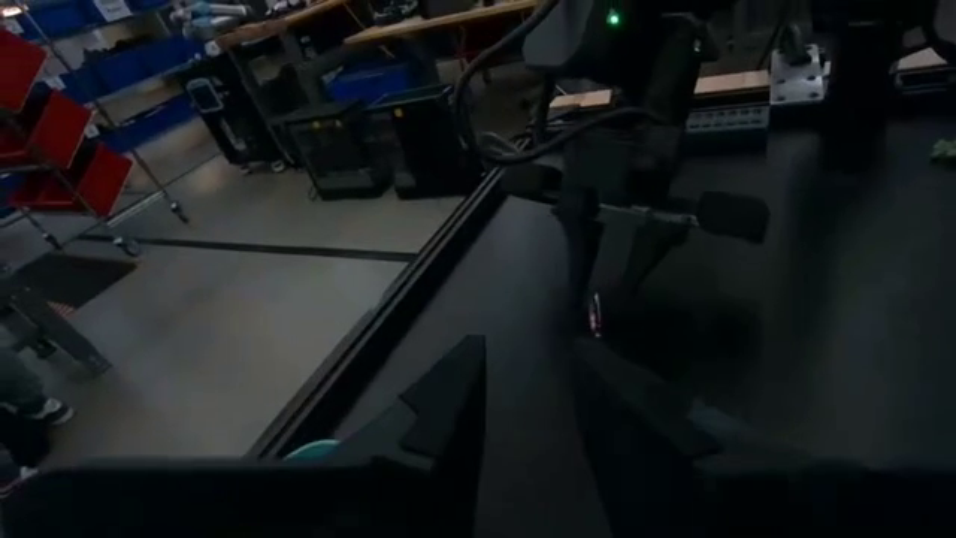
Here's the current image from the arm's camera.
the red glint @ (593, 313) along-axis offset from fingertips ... 25 centimeters.
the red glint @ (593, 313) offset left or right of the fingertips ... Right 8 centimeters.
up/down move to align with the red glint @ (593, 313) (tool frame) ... Down 10 centimeters.
